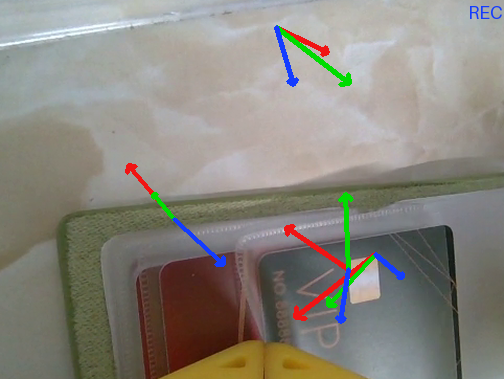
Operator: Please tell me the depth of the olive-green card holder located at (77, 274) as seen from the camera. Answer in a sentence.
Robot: The z-distance from the camera to the olive-green card holder located at (77, 274) is 82mm.
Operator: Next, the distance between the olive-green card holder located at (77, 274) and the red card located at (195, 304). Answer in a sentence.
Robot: The straight-line distance between the olive-green card holder located at (77, 274) and the red card located at (195, 304) is 25mm.
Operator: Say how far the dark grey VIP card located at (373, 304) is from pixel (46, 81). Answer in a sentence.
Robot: Taking depth into account, the dark grey VIP card located at (373, 304) and pixel (46, 81) are 94mm apart.
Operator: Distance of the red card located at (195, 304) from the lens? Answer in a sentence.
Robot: The red card located at (195, 304) lies at roughly 89mm from the camera.
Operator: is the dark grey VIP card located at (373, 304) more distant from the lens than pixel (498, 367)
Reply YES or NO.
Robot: NO
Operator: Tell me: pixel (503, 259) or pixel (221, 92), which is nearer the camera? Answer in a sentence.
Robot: Between pixel (503, 259) and pixel (221, 92), the lens is nearest to pixel (221, 92).
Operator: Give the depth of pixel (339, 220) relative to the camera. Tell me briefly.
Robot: Measured from the camera, pixel (339, 220) is 108mm away.
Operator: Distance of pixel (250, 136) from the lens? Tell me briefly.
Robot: The camera is separated from pixel (250, 136) by 102mm.
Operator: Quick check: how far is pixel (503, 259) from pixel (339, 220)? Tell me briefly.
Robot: The real-world distance between pixel (503, 259) and pixel (339, 220) is approximately 71mm.
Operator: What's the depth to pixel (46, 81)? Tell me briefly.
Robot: Measured from the camera, pixel (46, 81) is 81mm away.
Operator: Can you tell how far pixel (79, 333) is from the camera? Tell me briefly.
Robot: The depth at pixel (79, 333) is 82mm.
